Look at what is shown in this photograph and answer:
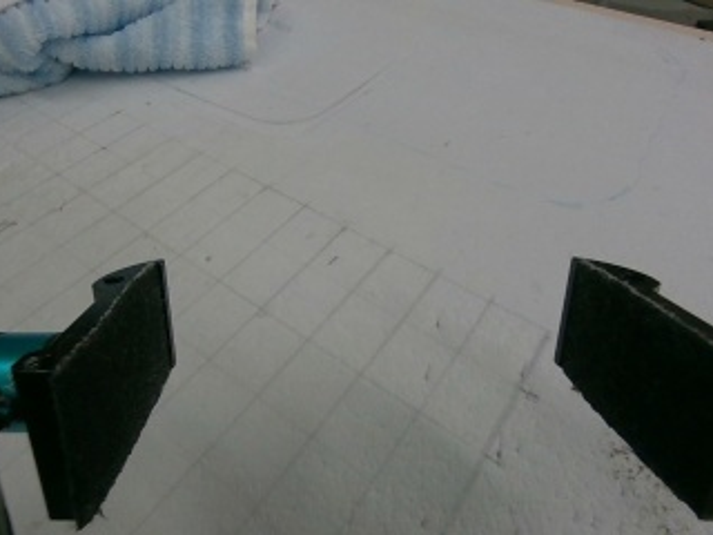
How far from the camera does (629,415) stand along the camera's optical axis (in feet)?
0.276

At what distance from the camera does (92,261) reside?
0.165 m

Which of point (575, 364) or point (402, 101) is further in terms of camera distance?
point (402, 101)

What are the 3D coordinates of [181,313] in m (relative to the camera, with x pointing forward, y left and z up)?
(0.153, 0.057, -0.015)

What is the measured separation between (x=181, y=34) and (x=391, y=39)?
0.399ft

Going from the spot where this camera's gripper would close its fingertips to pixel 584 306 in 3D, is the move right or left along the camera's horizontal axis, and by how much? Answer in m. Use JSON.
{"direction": "right", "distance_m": 0.044}

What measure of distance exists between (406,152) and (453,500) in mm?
144

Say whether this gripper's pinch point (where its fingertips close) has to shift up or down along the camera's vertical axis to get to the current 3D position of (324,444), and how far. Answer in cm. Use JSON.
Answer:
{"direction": "down", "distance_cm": 4.1}

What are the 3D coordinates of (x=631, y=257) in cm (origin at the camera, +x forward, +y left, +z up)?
(18.1, -9.8, 0.4)

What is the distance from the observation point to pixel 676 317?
0.076 meters

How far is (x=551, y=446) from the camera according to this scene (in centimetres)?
13.3

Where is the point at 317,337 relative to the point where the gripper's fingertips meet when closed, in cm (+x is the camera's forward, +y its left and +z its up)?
(3.8, 1.1, -1.6)

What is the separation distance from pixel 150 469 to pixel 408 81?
0.719ft

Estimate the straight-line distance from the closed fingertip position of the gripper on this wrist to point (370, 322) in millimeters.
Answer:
45

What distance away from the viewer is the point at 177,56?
0.821 feet

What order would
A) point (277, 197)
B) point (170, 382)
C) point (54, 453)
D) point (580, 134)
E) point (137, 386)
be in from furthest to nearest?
point (580, 134), point (277, 197), point (170, 382), point (137, 386), point (54, 453)

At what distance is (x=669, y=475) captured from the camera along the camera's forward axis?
7.6cm

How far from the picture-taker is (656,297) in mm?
82

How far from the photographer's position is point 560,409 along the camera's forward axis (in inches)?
5.53

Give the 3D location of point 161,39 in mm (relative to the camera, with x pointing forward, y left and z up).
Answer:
(244, 102, 120)

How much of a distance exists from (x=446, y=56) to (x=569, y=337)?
224 mm

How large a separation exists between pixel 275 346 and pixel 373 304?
35 millimetres

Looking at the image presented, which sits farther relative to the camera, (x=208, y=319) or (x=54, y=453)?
(x=208, y=319)

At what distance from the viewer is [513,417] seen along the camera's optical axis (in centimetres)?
13.8

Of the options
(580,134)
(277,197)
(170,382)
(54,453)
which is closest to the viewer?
(54,453)

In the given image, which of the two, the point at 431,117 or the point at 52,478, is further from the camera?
the point at 431,117

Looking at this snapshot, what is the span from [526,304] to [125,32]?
0.232 meters
